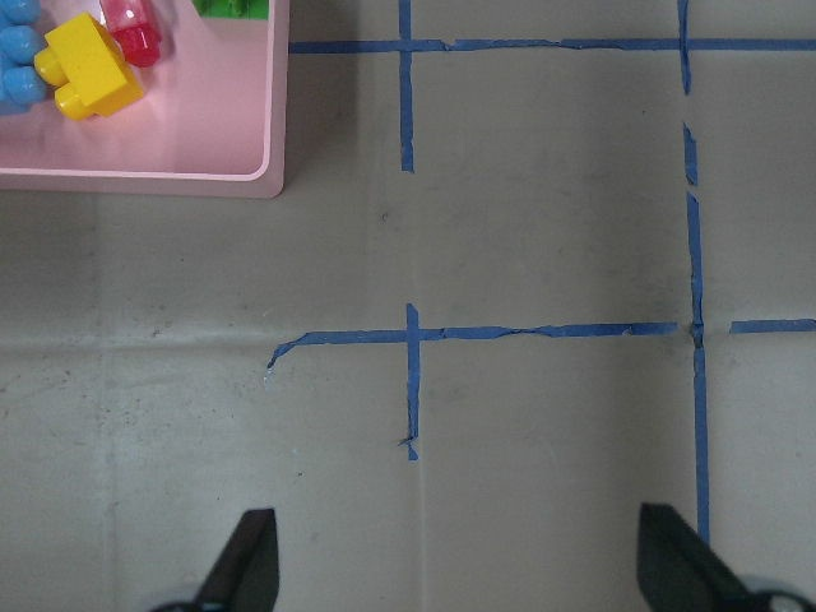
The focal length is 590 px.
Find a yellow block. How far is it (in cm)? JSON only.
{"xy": [80, 63], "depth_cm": 44.5}
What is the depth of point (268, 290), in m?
0.480
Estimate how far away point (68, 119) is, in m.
0.479
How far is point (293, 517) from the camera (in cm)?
47.7
